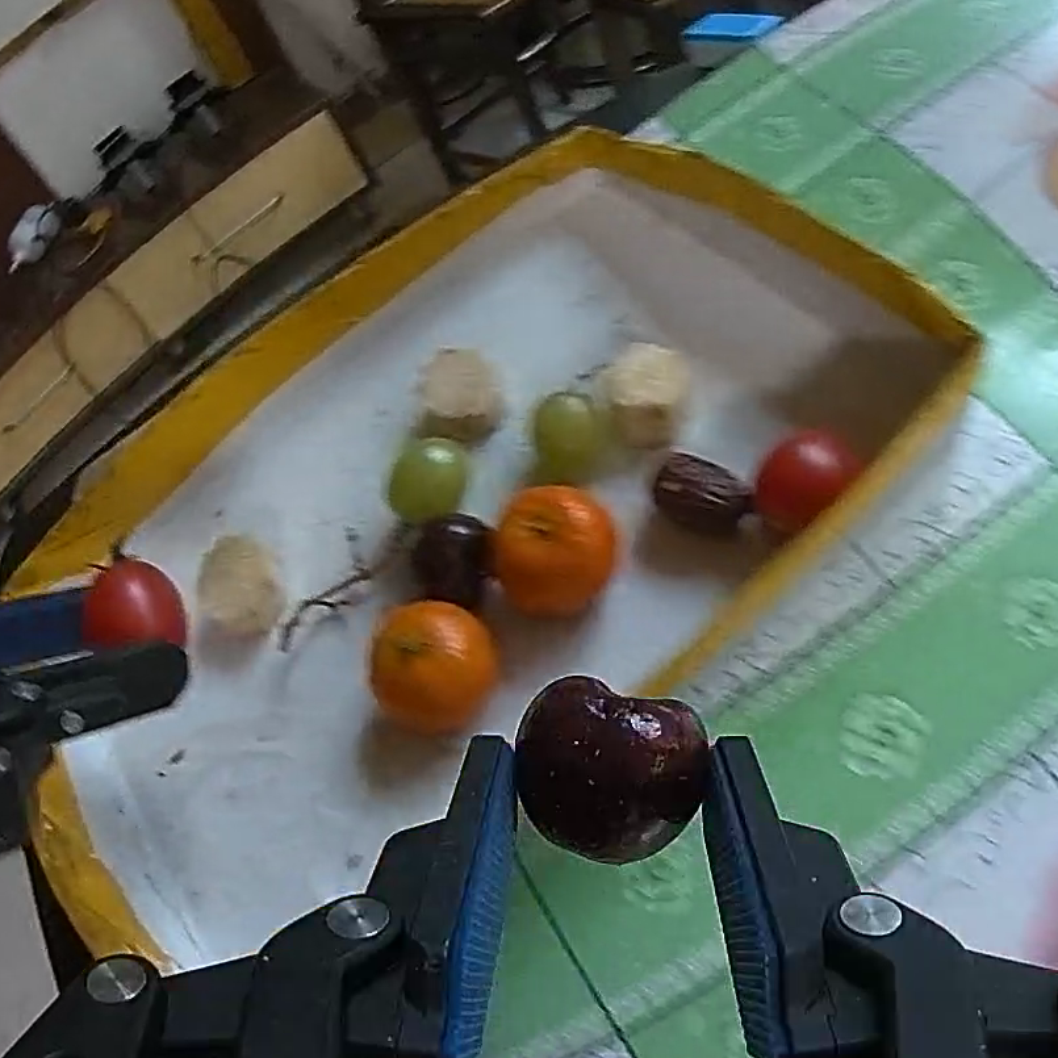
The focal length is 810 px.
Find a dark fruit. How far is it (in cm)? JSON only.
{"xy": [613, 772], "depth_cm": 11.3}
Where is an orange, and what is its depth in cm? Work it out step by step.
Position in the image: (430, 653)
Opposite edges: (372, 640), (490, 692)
Size in the image = sqrt((490 - 372)^2 + (692 - 640)^2) = 129 px
Real size: about 3.5 cm
Depth = focal length * real size / size in the image = 810 * 3.5 / 129 = 22.0 cm
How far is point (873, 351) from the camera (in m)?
0.245
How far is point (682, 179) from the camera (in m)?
0.264
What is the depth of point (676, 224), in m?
0.288
